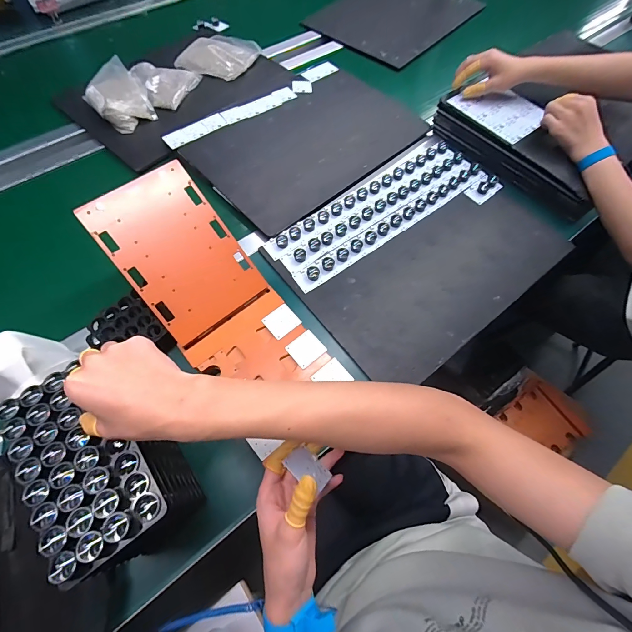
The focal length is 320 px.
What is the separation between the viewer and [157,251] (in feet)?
1.533

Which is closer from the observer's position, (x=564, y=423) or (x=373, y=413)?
(x=373, y=413)

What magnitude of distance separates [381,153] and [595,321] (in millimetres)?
660

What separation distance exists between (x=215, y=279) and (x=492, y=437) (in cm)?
40.4

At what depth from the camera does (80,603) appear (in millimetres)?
362

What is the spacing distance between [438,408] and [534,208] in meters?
0.577

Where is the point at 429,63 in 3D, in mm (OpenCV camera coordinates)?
(447, -993, 1268)

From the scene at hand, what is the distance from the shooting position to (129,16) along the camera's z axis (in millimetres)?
1016

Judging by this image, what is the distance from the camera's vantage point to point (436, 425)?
0.279m

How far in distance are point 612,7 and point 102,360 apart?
9.675 ft

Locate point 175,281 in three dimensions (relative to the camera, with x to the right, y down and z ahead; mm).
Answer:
(-206, -51, 472)

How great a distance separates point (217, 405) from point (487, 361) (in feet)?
3.029

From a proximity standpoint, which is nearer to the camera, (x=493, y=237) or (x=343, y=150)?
(x=493, y=237)

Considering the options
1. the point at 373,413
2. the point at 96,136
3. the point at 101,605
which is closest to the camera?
the point at 373,413

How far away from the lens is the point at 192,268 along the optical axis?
48.1 centimetres

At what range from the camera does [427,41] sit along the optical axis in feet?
3.126

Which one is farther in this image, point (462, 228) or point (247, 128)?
point (247, 128)

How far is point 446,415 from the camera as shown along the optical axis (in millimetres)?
289

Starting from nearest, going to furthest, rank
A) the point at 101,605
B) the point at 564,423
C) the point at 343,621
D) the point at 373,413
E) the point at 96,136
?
the point at 373,413 → the point at 101,605 → the point at 343,621 → the point at 96,136 → the point at 564,423

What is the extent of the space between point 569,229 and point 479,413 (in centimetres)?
54.4

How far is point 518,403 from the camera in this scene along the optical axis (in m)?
0.971

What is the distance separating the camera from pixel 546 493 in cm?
24.6

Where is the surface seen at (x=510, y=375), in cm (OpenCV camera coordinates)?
(60.7, 18.5, 100.3)
